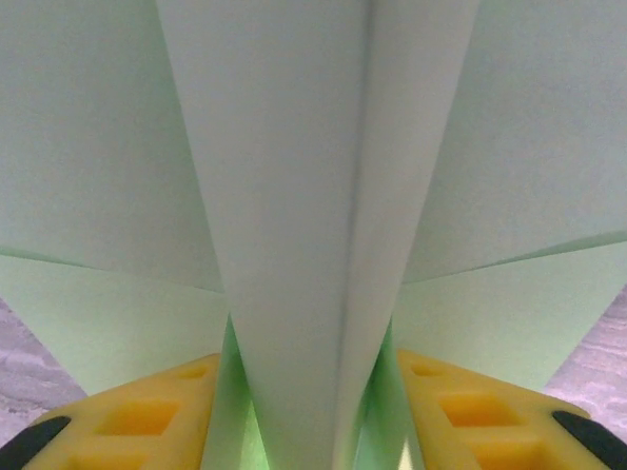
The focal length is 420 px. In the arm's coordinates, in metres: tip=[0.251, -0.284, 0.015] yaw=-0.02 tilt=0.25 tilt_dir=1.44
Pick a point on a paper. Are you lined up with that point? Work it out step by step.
Paper: pixel (116, 328)
Spot straight below the gripper: (306, 373)
Offset right in the picture ~ -0.040 m
Offset up in the picture ~ 0.011 m
Picture right, in the arm's axes = (cos(yaw), sin(yaw)) = (cos(-0.02), sin(-0.02)) = (1.000, -0.020)
Picture up, in the arm's axes = (-sin(yaw), cos(yaw)) = (0.020, 1.000)
Move = offset right * picture right + offset up * picture up = -0.040 * (1.000, -0.020) + 0.011 * (0.020, 1.000) = (-0.040, 0.012) m
New position = tip + move = (0.251, -0.284) + (-0.040, 0.012) = (0.211, -0.272) m
Distance to move = sqrt((-0.040)**2 + 0.012**2) = 0.042 m
Lined up (within 0.02 m)? 0.042 >= 0.02, so no
